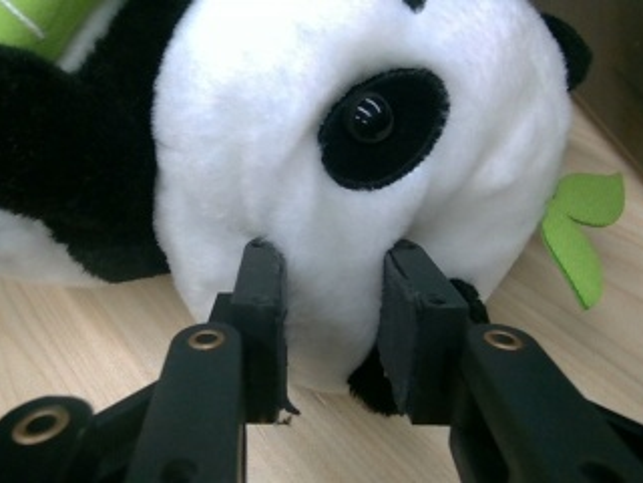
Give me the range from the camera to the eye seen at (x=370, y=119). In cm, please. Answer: 10.0 cm.
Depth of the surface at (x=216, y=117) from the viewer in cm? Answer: 10.4 cm.
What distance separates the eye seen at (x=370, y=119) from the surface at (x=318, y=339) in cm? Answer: 5.5 cm.
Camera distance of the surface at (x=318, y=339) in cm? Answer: 11.2 cm.
